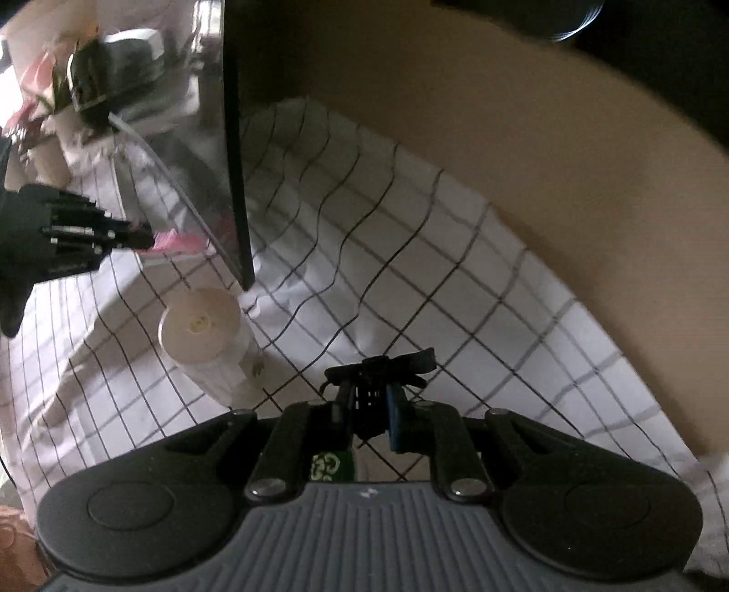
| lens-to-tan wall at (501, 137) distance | 7.3 inches. |
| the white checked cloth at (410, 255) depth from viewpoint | 11.8 inches. |
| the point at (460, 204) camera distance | 9.7 inches. |
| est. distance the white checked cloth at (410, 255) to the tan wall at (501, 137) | 5.4 inches. |
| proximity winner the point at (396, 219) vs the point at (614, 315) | The point at (614, 315). |
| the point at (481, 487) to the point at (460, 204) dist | 8.9 inches. |
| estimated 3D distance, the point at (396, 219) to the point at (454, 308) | 3.9 inches. |
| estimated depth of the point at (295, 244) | 14.9 inches. |
